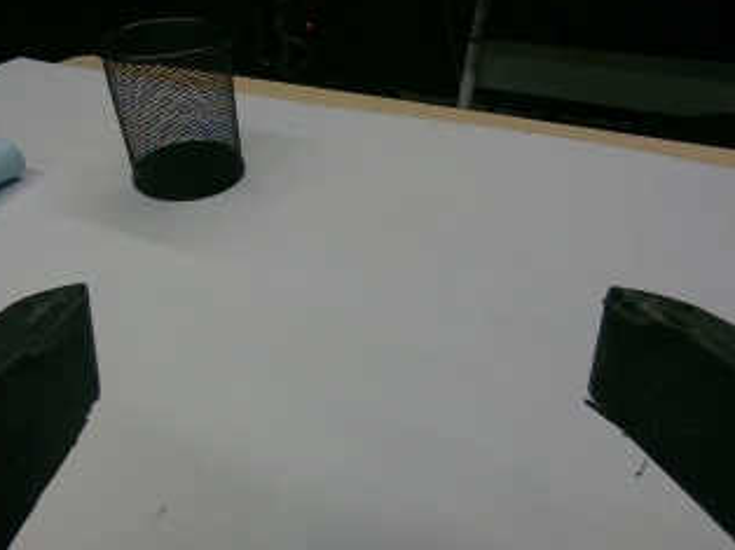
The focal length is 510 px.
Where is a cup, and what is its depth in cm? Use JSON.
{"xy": [167, 148], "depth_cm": 32.9}
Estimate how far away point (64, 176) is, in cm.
38.5
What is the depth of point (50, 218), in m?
0.34
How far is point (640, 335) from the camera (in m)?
0.07
